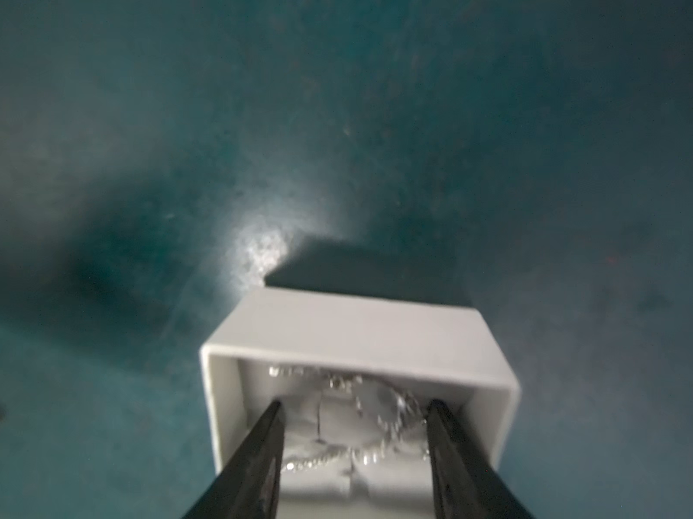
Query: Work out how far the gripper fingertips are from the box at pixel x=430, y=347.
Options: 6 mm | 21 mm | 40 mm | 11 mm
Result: 40 mm
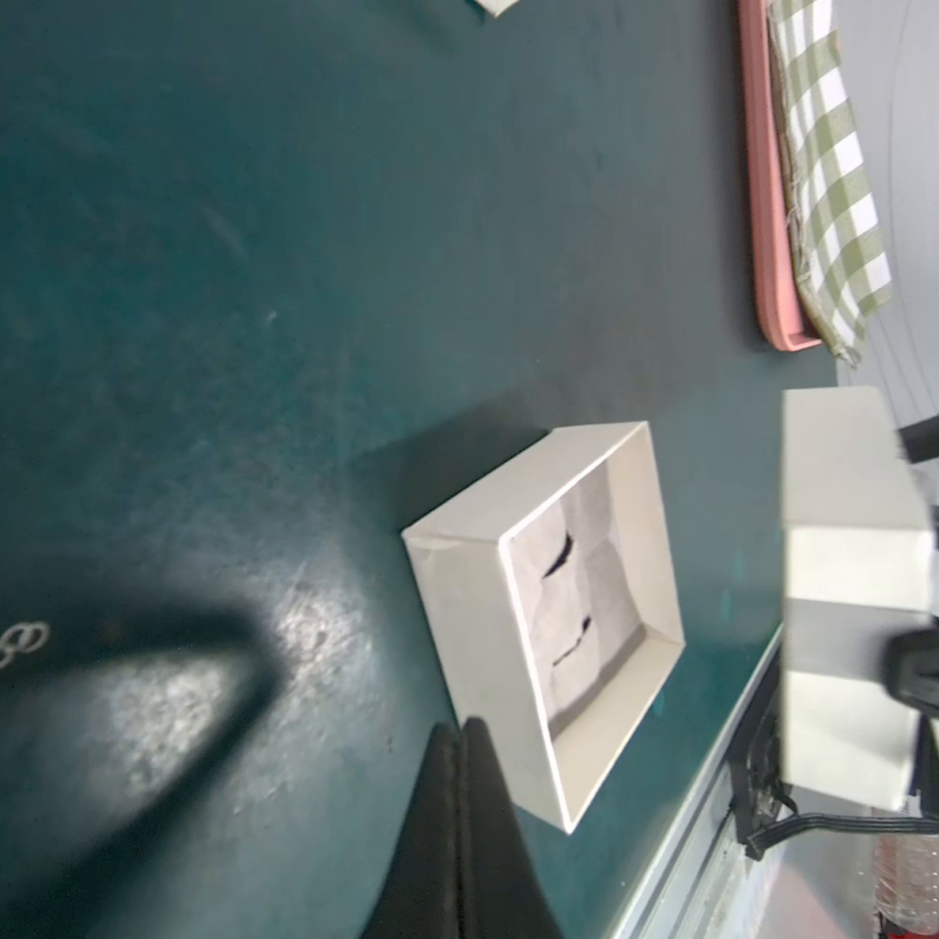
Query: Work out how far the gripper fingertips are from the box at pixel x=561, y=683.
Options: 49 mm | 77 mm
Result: 77 mm
